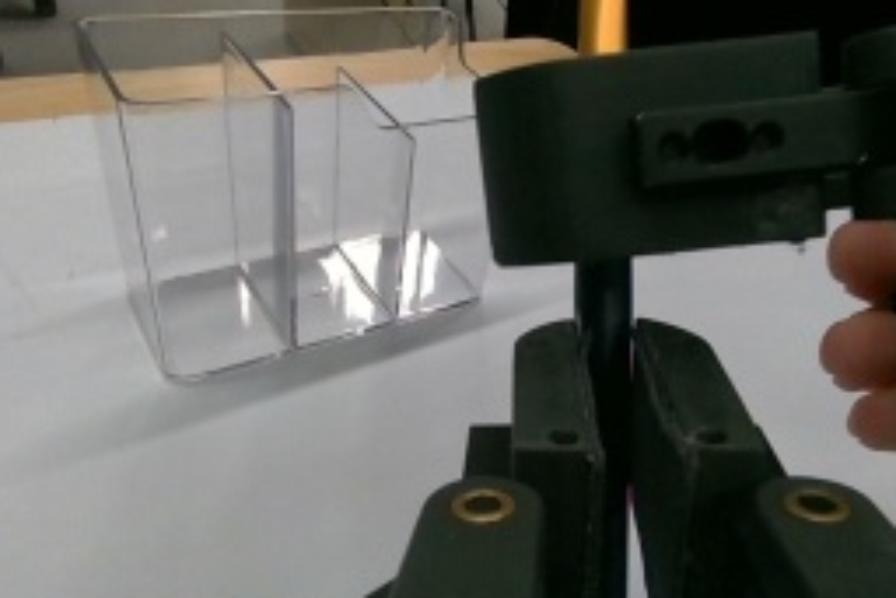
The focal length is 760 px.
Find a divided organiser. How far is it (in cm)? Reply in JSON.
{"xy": [288, 134], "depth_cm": 21.6}
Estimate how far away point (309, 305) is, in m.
0.27
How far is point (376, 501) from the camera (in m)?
0.24
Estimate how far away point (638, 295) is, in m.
0.34
